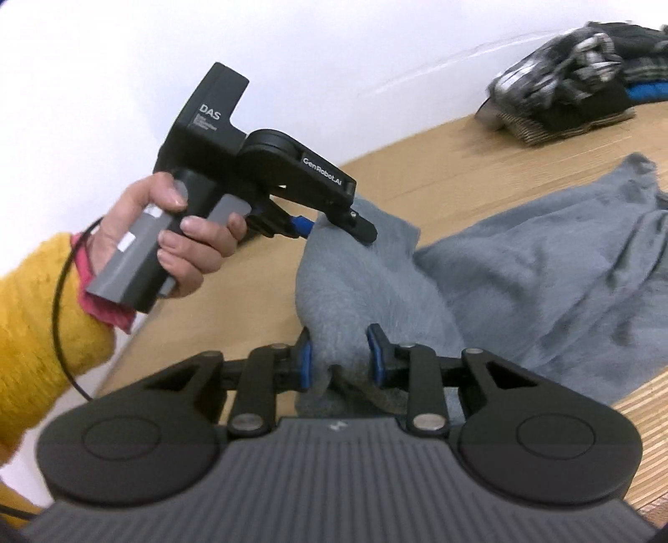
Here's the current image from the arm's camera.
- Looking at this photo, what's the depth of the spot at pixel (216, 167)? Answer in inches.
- 7.4 inches
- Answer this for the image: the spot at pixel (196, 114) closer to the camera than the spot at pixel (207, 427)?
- No
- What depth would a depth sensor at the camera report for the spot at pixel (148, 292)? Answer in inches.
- 6.9 inches
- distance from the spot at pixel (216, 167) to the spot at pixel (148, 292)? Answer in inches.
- 3.7 inches
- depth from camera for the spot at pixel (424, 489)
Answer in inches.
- 1.7 inches
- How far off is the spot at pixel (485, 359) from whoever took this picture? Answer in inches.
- 3.5 inches
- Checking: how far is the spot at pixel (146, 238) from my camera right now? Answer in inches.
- 6.8 inches
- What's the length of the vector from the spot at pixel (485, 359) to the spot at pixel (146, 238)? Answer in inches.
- 7.8 inches
